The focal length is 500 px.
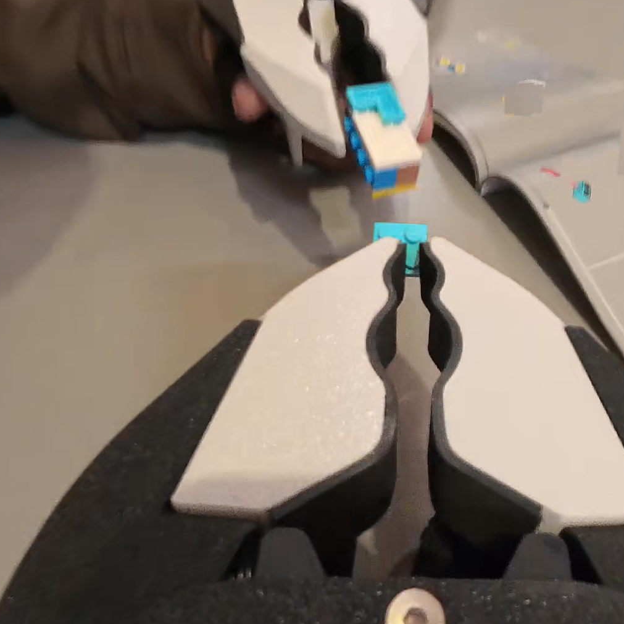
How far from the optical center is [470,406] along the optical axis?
0.251 ft

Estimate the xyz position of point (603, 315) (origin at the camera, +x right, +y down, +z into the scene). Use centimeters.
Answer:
(13.3, 0.2, 20.4)

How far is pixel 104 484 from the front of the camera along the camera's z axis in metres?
0.075

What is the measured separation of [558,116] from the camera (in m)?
0.274

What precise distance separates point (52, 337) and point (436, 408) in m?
0.215

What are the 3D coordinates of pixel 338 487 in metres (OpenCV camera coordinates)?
(0.005, 0.023, 0.070)

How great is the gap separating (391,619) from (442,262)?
0.247 ft

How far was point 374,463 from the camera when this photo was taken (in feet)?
0.235

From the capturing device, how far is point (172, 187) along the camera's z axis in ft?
0.994

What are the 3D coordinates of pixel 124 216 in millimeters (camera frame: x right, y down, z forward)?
(-95, -53, 291)

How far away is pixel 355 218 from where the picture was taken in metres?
0.273

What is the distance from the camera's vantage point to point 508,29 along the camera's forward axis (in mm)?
389

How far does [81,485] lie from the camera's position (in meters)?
0.075

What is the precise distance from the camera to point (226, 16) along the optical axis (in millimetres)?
189
